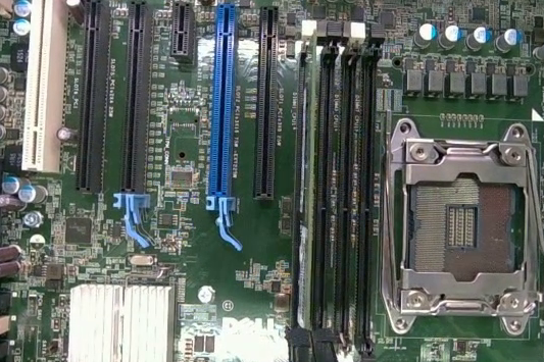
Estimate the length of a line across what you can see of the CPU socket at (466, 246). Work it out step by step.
Actual size ≈ 8.4 cm
Opposite edges: (466, 315), (467, 140)
Apparent size = √((467 - 466)² + (315 - 140)²) = 175 px
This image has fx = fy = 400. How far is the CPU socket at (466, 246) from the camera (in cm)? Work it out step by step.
Depth = focal length · actual size / apparent size = 400 · 8.4 / 175 = 19.2 cm
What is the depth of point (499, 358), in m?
0.19
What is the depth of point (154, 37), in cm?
19.5
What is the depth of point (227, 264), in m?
0.19
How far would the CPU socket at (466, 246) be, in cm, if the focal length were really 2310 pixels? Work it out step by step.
Depth = focal length · actual size / apparent size = 2310 · 8.4 / 175 = 110.9 cm
